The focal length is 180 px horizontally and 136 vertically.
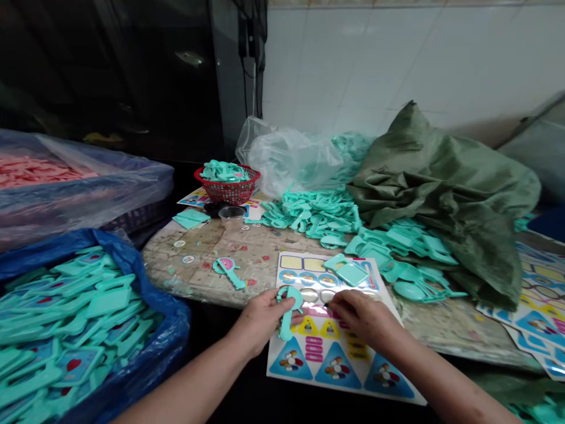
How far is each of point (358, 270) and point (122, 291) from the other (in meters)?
0.448

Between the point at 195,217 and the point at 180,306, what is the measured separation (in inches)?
11.88

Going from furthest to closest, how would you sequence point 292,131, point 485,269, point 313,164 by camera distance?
point 313,164 > point 292,131 > point 485,269

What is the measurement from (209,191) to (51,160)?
0.799 meters

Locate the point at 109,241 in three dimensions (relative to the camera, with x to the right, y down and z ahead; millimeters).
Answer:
(-366, 82, 352)

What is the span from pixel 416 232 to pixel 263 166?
0.450m

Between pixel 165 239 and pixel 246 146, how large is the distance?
0.453m

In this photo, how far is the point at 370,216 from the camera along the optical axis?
550mm

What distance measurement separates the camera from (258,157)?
523 millimetres

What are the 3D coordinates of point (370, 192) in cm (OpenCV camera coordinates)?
(24.0, -7.1, 54.3)

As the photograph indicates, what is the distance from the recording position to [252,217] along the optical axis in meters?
0.539

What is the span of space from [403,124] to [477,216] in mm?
495

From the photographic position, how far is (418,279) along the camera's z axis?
0.395m

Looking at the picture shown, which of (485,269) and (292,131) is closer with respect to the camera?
(485,269)

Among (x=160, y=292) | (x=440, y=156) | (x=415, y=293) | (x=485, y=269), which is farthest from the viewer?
(x=440, y=156)

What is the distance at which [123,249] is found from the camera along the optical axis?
34.9 centimetres

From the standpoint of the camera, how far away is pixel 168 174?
0.647 meters

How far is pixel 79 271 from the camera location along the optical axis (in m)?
0.317

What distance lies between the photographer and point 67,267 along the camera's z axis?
323 millimetres

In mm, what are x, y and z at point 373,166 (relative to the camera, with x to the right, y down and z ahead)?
(306, -204, 673)

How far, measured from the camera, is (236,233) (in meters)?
0.472

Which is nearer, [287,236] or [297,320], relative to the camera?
[297,320]

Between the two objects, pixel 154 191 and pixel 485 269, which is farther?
pixel 154 191
